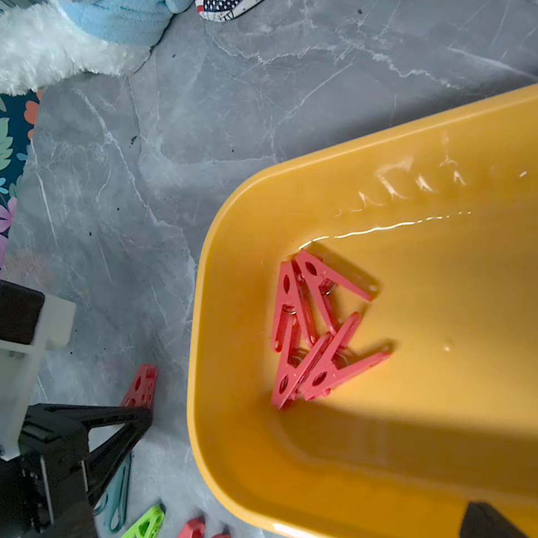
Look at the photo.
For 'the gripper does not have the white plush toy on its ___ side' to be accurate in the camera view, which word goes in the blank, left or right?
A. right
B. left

A

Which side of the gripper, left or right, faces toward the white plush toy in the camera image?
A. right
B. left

B

